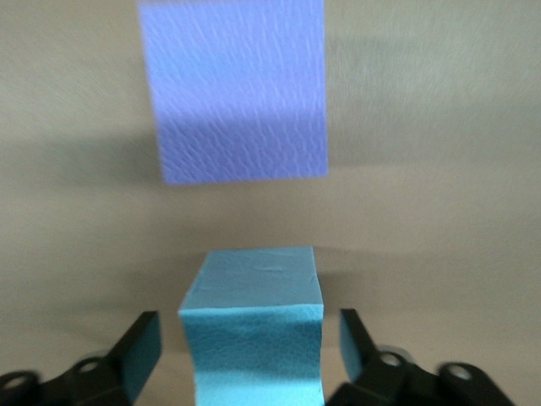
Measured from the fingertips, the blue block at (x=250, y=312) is 4.3 centimetres away.
